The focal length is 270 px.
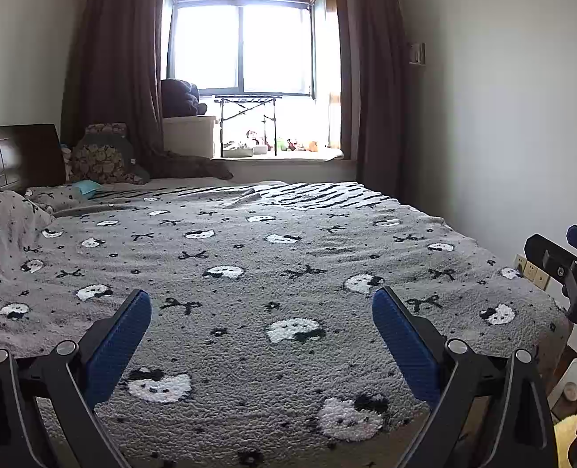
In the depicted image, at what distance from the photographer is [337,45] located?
5.707 ft

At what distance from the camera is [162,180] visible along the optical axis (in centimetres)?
159.1

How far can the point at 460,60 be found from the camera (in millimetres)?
1254

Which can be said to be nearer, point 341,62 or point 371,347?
point 371,347

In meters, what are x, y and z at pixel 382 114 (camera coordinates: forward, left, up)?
(1.744, -0.690, 0.839)

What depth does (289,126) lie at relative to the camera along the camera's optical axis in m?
2.491

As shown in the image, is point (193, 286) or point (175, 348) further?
point (193, 286)

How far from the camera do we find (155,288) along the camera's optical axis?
533mm

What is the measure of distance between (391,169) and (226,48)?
1882 mm

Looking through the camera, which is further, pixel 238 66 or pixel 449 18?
pixel 238 66

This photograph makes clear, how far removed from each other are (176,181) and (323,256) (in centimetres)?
124.2

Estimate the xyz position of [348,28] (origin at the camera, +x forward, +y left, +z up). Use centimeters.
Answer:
(163.3, -51.0, 156.9)

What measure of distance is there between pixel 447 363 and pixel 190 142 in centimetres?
192.6

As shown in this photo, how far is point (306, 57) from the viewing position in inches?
91.41

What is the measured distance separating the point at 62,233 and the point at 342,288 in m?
0.942

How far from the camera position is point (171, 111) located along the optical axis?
1.628 meters

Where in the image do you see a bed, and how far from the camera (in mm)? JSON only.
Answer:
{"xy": [263, 371], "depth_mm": 349}

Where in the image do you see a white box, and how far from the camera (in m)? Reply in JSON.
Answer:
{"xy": [190, 135], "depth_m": 1.708}

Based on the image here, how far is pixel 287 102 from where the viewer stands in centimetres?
241.0
